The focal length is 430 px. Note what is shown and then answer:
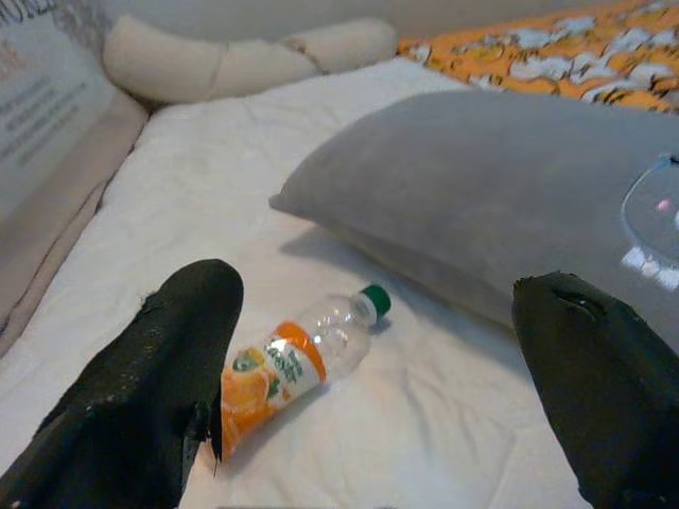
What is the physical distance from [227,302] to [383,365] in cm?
27.7

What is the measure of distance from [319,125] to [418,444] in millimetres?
652

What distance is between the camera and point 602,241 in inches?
9.69

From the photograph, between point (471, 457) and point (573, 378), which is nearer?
point (573, 378)

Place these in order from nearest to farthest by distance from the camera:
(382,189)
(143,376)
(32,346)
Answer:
(143,376), (382,189), (32,346)

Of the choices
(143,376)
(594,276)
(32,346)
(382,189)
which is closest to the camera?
(143,376)

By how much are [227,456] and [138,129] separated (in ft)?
2.75

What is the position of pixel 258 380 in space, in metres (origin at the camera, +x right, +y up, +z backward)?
(-0.056, -0.082, -0.291)

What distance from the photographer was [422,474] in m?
0.28

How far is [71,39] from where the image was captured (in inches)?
33.19

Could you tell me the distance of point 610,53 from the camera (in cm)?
87.5

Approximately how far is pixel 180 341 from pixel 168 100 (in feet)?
3.66

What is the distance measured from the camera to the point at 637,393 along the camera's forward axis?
0.06 metres

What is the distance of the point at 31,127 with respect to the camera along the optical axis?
0.62 m

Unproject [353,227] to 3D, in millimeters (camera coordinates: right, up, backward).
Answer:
(10, 26, -386)

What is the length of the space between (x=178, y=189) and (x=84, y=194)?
140mm

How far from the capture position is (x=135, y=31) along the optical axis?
0.96m

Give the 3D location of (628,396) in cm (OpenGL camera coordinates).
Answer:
(4.3, -2.1, -6.5)

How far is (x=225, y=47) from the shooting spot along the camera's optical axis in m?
1.06

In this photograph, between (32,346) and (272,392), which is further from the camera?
(32,346)

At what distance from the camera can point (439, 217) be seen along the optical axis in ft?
1.03

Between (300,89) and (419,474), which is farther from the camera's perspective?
(300,89)

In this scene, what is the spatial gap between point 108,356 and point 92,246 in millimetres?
574
